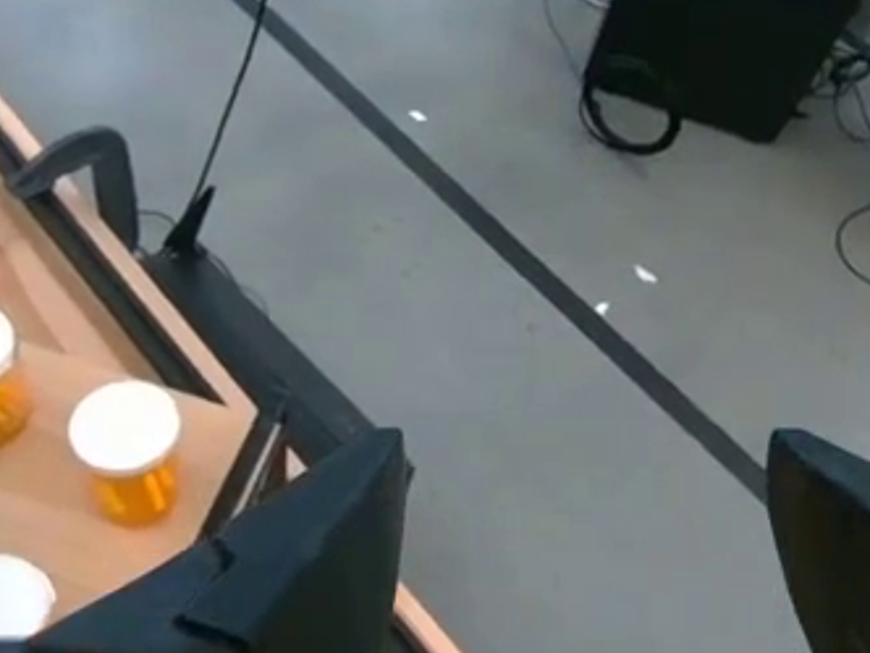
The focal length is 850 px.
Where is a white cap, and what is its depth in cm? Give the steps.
Pixel: (121, 426)
Edge pixels: (69, 428), (179, 428)
Size in the image = 179 - 69 = 110 px
Actual size ≈ 4.6 cm
Depth = focal length * actual size / size in the image = 850 * 4.6 / 110 = 35.5 cm
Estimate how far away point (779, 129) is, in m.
2.469
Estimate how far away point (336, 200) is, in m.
1.959
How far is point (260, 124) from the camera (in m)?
2.053
